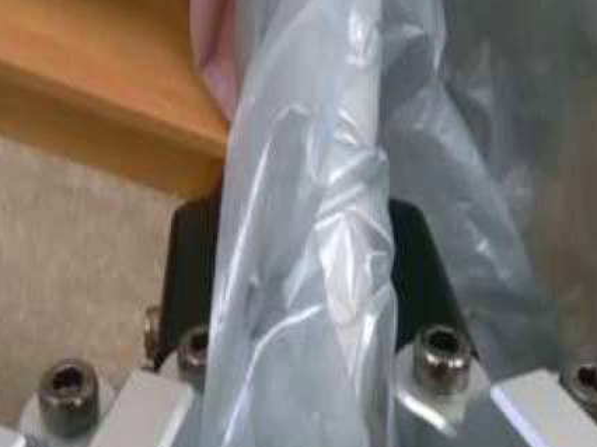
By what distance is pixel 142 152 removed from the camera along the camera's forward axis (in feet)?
1.66

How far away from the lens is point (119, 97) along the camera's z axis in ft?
1.52

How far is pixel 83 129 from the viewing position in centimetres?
48.4

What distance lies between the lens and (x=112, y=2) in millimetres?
506

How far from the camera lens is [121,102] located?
1.518 feet

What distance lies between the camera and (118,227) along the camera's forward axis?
49.9 centimetres
